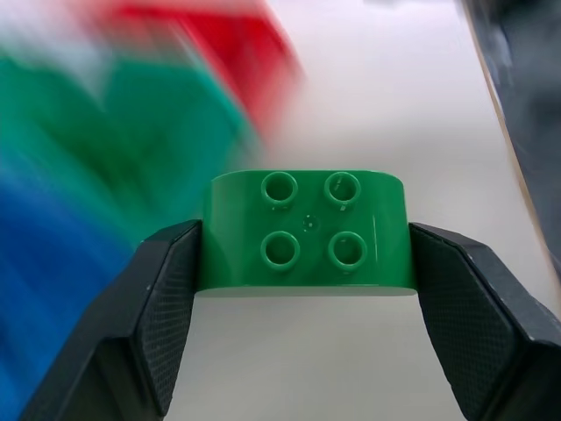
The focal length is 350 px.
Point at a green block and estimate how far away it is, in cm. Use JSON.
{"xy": [287, 232], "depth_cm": 8.5}
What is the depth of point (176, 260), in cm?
7.7
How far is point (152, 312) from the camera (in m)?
0.061
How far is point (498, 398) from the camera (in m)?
0.062
